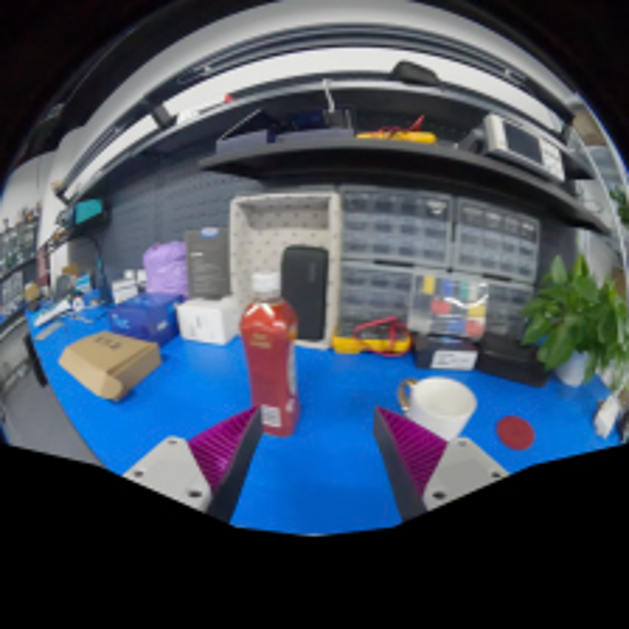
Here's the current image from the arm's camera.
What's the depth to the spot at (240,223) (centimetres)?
about 55.4 cm

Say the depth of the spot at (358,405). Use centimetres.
about 38.4 cm

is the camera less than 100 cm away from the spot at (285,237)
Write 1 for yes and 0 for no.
1

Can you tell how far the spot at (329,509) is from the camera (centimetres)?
about 20.3 cm

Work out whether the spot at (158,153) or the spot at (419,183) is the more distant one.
the spot at (158,153)

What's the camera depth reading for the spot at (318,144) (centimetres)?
about 38.7 cm

